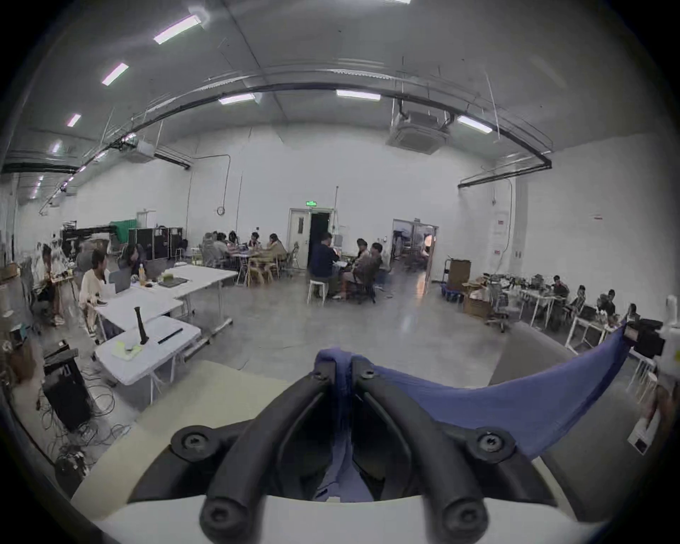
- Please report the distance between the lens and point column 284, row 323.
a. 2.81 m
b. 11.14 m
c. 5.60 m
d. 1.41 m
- a. 2.81 m
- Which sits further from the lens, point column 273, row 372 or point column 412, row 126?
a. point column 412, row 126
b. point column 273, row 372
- a. point column 412, row 126
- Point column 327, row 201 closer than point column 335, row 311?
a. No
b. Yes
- a. No
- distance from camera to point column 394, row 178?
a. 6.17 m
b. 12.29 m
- a. 6.17 m
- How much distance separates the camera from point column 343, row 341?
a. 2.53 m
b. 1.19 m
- a. 2.53 m
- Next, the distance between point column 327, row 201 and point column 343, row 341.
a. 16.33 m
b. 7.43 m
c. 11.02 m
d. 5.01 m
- d. 5.01 m
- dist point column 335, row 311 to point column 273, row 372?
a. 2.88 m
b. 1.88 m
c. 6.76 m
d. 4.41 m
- b. 1.88 m
